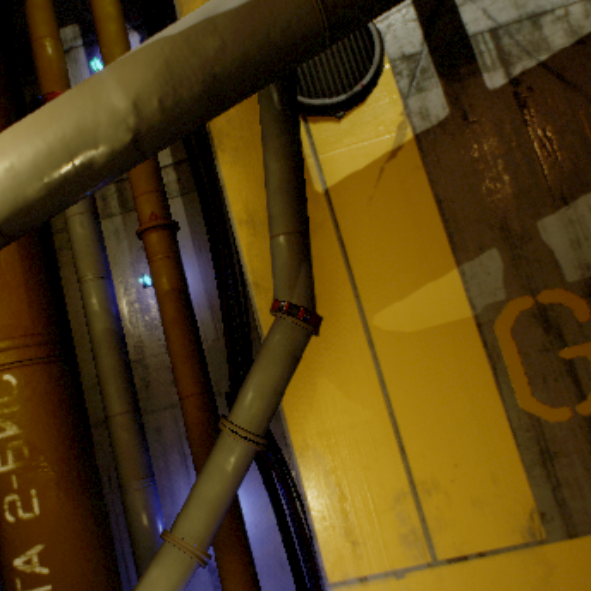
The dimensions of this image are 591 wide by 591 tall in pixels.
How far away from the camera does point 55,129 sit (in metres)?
2.66

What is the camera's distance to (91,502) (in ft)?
11.6

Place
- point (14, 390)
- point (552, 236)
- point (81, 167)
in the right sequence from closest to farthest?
point (81, 167) → point (14, 390) → point (552, 236)

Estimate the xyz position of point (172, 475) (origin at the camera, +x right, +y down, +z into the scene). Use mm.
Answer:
(-928, 1343, 3961)

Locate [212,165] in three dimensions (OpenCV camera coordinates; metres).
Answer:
(-0.67, -1.00, 4.27)

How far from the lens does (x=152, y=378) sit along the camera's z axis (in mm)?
4096

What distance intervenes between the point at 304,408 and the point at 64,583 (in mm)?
1873

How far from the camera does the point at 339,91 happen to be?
388cm

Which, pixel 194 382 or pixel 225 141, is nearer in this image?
pixel 194 382

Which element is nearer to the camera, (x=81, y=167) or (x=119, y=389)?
(x=81, y=167)

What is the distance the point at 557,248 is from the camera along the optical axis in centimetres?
367

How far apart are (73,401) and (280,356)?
1.58 metres

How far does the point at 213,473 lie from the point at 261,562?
113cm

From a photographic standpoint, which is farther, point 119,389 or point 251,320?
point 251,320

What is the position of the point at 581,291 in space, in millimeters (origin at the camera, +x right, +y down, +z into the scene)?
(1728, -15, 3621)

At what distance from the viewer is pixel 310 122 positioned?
391 cm

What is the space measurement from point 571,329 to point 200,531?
8.34ft

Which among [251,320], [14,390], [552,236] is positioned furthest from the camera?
[251,320]

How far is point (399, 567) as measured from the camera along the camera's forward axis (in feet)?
11.1

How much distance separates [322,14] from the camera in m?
2.80

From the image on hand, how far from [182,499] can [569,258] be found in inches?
121

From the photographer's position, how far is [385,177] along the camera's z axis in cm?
381

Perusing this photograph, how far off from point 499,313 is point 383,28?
2117mm
